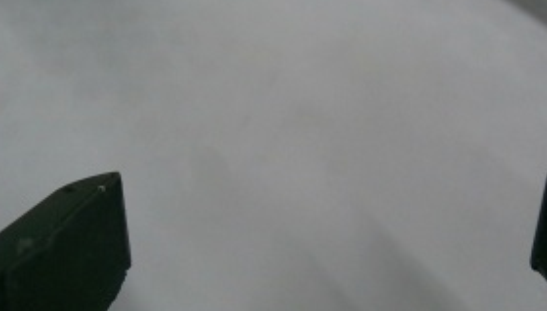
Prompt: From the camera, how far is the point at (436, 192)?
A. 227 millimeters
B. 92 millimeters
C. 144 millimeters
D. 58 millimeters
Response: C

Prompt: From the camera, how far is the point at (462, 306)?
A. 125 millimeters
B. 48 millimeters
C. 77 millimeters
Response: A

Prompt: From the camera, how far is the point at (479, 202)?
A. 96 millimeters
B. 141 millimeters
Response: B

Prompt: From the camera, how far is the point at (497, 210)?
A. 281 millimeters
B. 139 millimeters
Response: B

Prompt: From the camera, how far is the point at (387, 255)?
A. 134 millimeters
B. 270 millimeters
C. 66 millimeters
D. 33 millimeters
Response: A

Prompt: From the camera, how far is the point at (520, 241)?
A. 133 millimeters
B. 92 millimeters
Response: A

